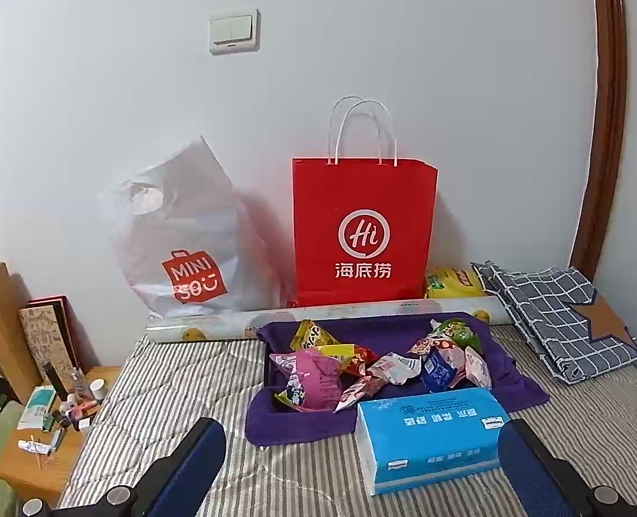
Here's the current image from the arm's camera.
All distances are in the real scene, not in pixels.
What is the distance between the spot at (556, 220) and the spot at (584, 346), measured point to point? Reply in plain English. Just about 35.3 cm.
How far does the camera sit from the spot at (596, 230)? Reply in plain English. Looks like 64.8 cm.
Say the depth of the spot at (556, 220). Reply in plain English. Its depth is about 68.8 cm.
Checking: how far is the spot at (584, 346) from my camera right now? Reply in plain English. Depth: 45.5 cm.
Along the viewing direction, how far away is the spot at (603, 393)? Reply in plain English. Approximately 37.1 cm.
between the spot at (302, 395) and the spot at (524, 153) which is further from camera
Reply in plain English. The farther one is the spot at (524, 153).
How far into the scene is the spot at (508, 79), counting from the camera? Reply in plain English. It's 57.0 cm away.
